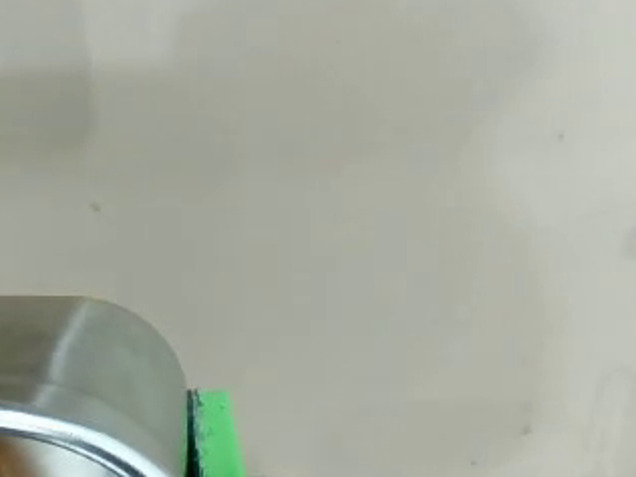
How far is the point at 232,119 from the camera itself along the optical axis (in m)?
0.236

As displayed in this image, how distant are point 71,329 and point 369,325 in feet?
0.481

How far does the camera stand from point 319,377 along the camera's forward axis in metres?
0.264

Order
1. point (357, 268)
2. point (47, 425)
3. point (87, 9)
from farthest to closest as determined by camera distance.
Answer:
point (357, 268), point (87, 9), point (47, 425)

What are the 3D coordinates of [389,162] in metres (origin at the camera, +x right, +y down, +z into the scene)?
(0.024, -0.026, 0.243)

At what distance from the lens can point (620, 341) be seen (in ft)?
0.880

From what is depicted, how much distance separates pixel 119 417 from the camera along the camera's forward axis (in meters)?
0.110

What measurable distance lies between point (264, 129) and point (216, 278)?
0.178 ft

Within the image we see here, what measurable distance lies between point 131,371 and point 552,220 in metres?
0.174

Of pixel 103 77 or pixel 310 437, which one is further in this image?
pixel 310 437

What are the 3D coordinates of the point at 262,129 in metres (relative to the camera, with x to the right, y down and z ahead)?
(-0.018, -0.036, 0.237)

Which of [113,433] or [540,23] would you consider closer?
[113,433]

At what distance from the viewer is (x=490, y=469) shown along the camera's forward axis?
281mm

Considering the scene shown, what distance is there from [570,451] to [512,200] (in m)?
0.111

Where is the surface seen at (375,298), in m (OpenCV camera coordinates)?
(0.020, 0.021, 0.257)

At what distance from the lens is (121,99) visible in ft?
0.759

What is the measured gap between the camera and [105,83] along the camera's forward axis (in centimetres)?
23.0

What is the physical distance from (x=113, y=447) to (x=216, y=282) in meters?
0.149

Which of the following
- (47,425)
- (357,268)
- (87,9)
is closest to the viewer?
(47,425)

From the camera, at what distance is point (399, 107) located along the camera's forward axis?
0.780 ft

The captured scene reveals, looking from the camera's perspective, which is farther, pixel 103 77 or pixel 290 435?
pixel 290 435

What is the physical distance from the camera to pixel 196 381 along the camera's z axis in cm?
26.2

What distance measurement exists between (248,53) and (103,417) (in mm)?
151
